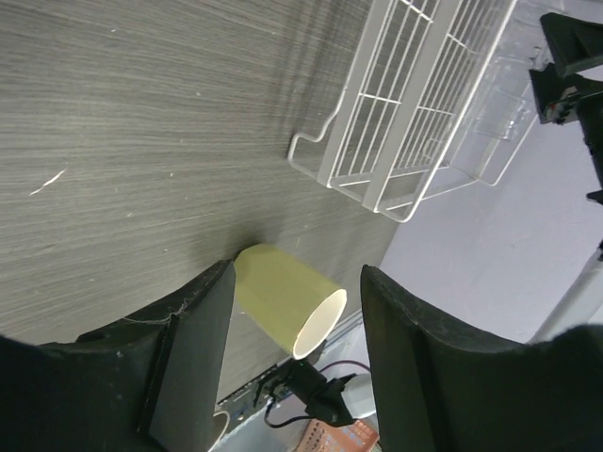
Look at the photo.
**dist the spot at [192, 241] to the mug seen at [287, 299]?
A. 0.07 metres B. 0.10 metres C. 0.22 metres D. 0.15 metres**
B. 0.10 metres

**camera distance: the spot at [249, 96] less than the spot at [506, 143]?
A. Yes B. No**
A. Yes

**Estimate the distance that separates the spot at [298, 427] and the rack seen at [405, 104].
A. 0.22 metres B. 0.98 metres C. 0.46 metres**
B. 0.98 metres

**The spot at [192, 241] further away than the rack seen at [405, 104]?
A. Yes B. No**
A. Yes

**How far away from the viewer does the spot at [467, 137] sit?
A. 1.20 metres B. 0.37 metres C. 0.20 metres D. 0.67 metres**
D. 0.67 metres

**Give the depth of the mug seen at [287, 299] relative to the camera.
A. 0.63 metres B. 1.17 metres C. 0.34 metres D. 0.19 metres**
C. 0.34 metres

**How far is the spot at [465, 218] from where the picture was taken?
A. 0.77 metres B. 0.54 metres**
A. 0.77 metres

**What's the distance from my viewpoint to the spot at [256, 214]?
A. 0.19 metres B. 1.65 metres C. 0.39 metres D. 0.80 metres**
C. 0.39 metres

